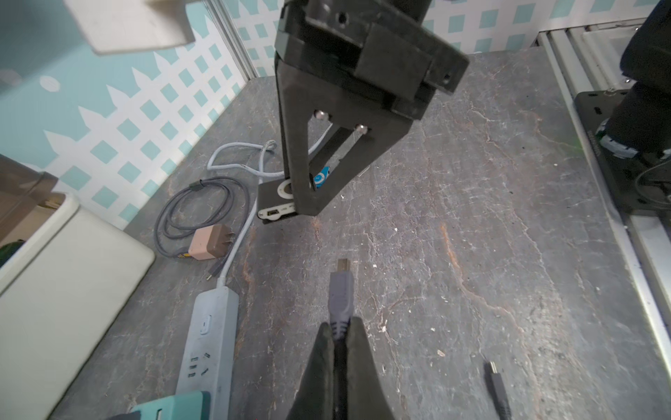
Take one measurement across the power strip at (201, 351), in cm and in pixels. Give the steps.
True size ≈ 5.0 cm
Edges: (184, 350), (233, 354)
Apparent size = √((233 − 184)² + (354 − 350)²) = 49 px
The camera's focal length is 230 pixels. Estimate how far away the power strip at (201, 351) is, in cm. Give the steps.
Depth = focal length × true size ÷ apparent size = 230 × 5.0 ÷ 49 = 23.5 cm
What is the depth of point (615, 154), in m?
0.28
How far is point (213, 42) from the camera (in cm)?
62.1
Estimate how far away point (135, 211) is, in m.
0.49
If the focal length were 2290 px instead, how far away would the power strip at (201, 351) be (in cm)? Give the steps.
Depth = focal length × true size ÷ apparent size = 2290 × 5.0 ÷ 49 = 233.7 cm
